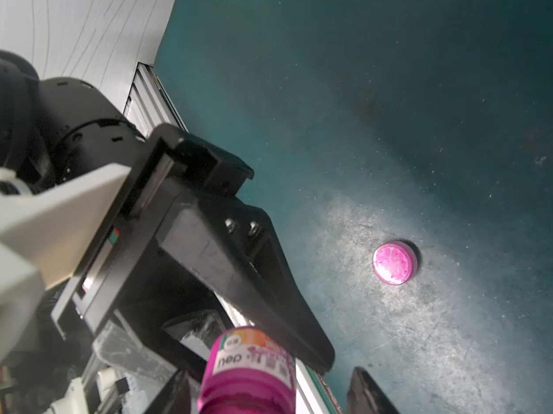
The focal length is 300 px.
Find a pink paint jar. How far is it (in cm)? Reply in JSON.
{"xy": [247, 395], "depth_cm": 9.1}
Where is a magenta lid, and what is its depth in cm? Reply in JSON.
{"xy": [393, 258], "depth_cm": 24.9}
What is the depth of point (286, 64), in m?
0.330
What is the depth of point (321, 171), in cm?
30.2
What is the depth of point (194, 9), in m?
0.452
